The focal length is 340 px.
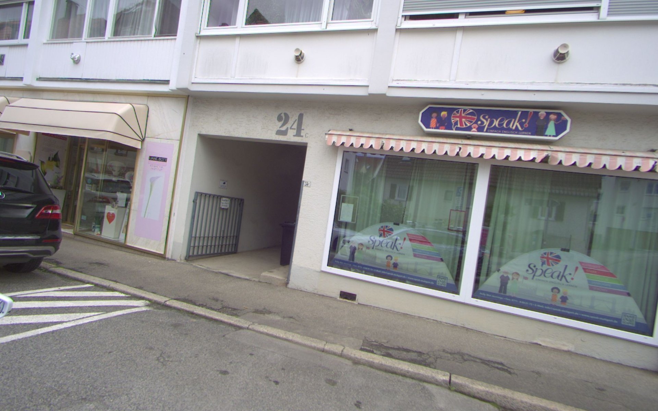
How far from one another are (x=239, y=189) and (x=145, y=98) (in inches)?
111

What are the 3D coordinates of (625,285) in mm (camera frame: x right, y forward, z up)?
(4018, 4610, -933)

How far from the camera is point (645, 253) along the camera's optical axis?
15.3 feet

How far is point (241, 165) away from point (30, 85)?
18.2 ft

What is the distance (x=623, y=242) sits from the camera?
4.71 metres

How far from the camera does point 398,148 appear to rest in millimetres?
5362

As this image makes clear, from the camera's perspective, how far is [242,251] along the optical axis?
9192mm

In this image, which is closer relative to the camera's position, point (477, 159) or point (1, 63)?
point (477, 159)

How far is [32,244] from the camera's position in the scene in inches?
183

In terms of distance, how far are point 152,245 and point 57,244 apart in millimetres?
2308

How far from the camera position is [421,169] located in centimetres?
562

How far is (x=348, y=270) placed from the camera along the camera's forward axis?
6.08m

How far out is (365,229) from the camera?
5.86 m

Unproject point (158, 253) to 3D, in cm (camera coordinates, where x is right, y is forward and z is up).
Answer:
(-359, 707, -79)

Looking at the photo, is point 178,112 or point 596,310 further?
point 178,112

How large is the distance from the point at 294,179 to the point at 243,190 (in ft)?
9.40

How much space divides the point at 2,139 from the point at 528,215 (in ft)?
41.5

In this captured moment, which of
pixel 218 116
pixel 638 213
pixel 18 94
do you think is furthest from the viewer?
pixel 18 94

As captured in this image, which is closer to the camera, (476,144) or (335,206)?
(476,144)

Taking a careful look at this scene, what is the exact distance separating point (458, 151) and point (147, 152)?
6361mm

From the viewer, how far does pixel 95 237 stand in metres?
7.74

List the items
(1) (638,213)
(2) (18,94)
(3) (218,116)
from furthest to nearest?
(2) (18,94), (3) (218,116), (1) (638,213)

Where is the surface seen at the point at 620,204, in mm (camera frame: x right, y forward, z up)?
(4064, 4733, 140)
